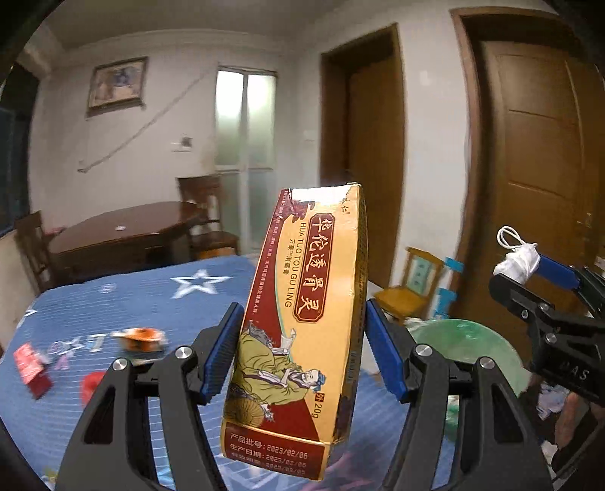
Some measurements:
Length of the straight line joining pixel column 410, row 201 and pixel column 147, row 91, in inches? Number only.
94
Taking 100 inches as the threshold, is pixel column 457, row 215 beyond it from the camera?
no
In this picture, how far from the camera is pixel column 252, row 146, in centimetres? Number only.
224
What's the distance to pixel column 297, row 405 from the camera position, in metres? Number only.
0.08
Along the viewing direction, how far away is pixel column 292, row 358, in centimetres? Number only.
9
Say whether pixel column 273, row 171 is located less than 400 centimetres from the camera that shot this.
yes
